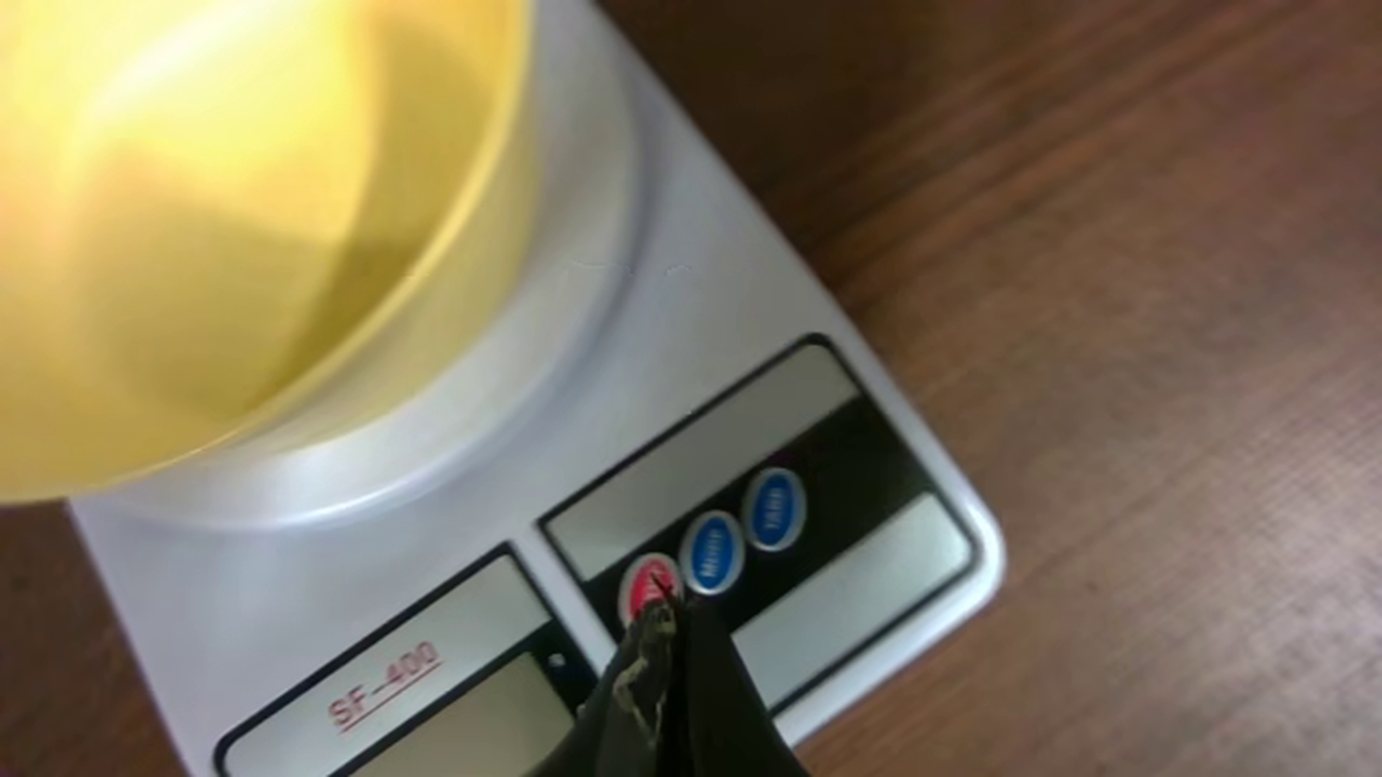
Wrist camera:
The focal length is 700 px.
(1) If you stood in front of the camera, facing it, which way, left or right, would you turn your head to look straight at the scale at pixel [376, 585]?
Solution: right
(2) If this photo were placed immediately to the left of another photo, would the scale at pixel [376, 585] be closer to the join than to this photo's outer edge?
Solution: no
